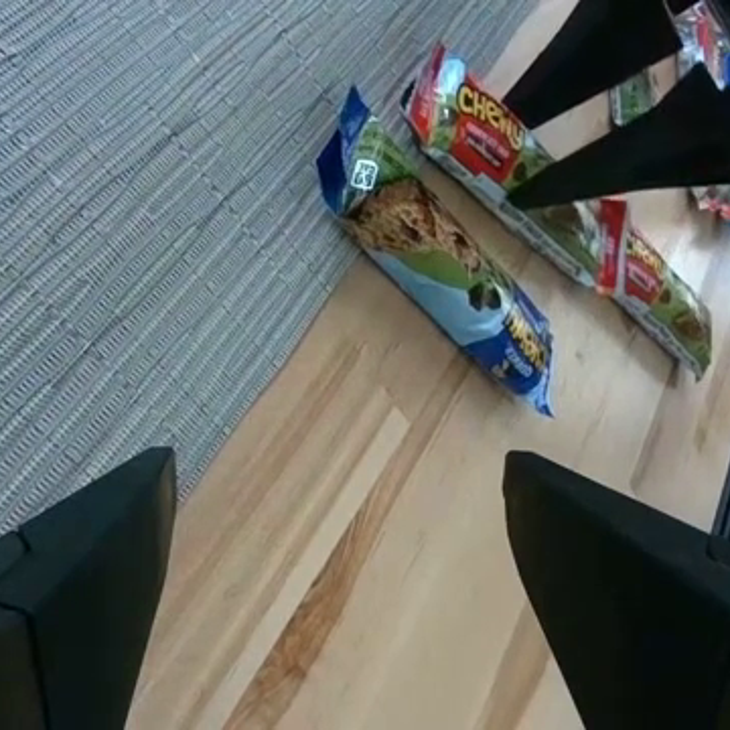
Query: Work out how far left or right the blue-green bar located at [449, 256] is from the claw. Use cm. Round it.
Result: right by 4
